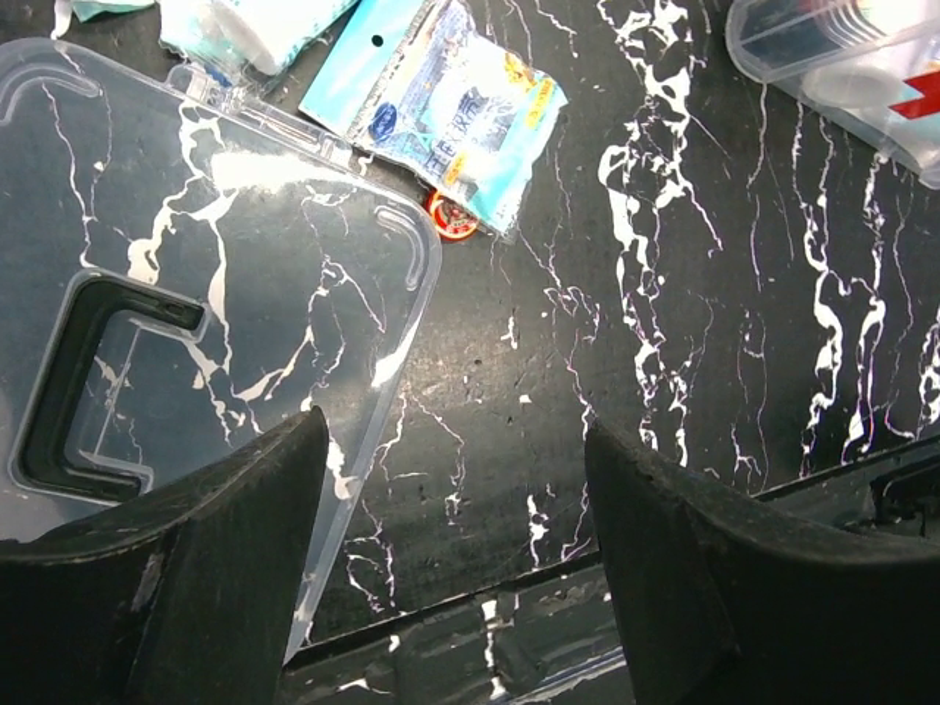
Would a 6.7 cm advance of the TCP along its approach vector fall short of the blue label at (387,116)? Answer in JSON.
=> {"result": true}
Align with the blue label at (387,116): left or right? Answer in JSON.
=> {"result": "left"}
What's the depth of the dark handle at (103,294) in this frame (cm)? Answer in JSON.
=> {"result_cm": 19.7}
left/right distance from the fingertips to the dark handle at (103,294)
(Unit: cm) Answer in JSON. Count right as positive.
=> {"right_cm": -12.2}
